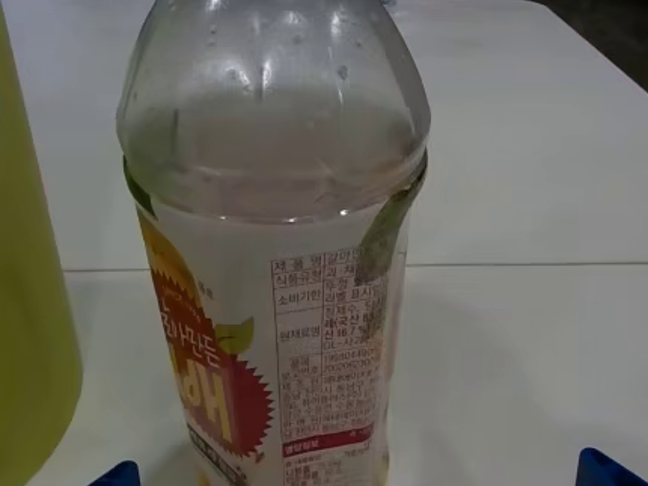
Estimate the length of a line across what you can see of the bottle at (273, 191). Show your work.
Physical size ≈ 5.9 cm
Edges: (130, 191), (419, 191)
Size in the image = 419 − 130 = 289 px
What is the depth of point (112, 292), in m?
0.308
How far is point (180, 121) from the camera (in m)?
0.104
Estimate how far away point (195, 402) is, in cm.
16.5
